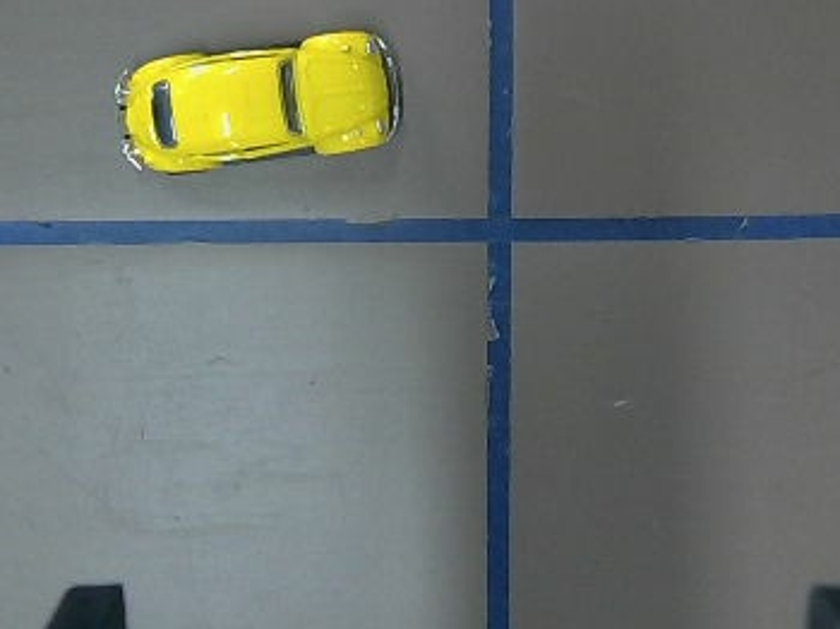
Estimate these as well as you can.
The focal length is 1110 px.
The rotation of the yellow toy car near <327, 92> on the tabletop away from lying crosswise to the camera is 7 deg.
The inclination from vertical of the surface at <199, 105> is 82 deg.
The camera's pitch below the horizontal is 79 deg.
